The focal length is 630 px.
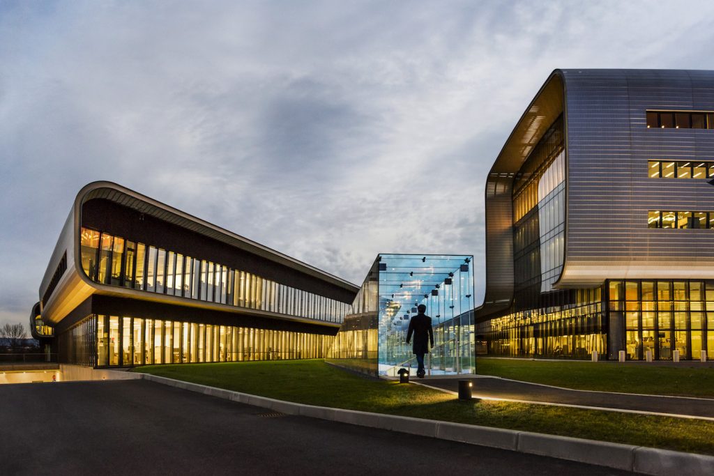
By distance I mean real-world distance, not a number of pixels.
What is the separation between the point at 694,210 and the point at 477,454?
4741 cm

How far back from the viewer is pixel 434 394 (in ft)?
48.7

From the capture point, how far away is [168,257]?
44125 mm

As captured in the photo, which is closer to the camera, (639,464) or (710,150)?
(639,464)

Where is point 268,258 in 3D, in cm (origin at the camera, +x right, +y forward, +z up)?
(-889, 6344, -211)

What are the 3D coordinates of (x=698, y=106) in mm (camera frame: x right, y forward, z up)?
(26404, 48688, 10195)

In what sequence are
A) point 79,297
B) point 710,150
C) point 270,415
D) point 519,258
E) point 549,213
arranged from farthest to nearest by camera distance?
point 519,258 > point 549,213 > point 710,150 > point 79,297 > point 270,415

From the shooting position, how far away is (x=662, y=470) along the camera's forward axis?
7.03 m

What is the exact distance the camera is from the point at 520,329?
69.2 metres

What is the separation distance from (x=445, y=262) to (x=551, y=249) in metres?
37.4

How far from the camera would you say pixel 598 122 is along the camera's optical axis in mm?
48906

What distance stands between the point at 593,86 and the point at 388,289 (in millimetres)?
33323

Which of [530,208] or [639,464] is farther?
[530,208]

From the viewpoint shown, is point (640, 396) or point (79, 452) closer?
point (79, 452)

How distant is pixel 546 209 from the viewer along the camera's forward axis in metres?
59.8

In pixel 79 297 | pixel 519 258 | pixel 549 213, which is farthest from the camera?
pixel 519 258

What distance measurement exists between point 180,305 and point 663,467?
139 ft

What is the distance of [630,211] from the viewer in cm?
4856

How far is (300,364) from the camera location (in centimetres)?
4203

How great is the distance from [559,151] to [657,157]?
9.42 meters

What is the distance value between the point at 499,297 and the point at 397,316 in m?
53.4

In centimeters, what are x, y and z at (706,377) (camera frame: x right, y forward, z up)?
(1149, 2069, -458)

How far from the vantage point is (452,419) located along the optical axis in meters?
10.4
